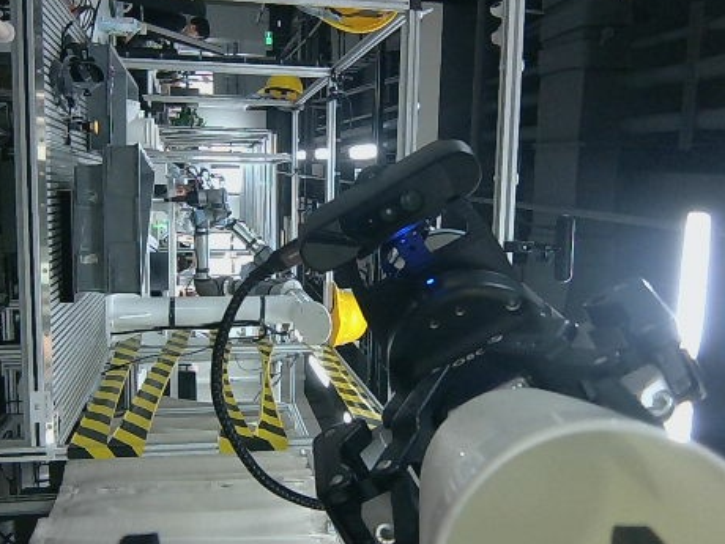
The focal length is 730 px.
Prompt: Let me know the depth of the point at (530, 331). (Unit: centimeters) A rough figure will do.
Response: About 28 cm.

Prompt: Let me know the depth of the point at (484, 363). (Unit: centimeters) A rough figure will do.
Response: About 28 cm.

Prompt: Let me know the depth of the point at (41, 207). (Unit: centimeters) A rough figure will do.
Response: About 171 cm.

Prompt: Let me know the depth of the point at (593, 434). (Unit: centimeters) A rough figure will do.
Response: About 14 cm.

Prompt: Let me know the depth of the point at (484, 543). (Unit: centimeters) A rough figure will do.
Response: About 14 cm.

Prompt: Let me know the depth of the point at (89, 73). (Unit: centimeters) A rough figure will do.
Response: About 200 cm.

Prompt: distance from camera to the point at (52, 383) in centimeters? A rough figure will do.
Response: About 179 cm.

